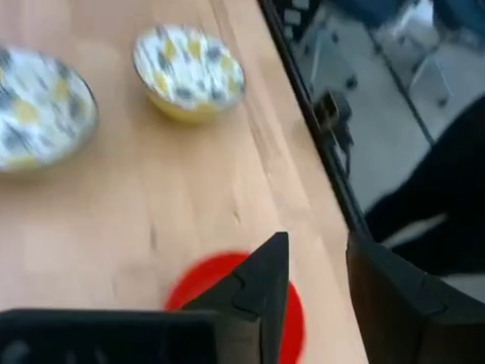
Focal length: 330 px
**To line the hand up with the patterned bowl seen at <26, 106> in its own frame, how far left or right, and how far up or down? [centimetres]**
25.1 centimetres left, then 2.1 centimetres up

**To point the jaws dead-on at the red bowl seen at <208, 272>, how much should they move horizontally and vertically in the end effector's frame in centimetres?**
8.0 centimetres left, then 12.8 centimetres down

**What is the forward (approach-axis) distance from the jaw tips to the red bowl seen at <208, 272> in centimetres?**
approx. 16.7 centimetres

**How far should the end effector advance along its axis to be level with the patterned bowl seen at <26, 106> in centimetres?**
approx. 21.4 centimetres

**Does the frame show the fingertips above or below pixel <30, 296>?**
above

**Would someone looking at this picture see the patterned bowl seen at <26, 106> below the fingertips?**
no

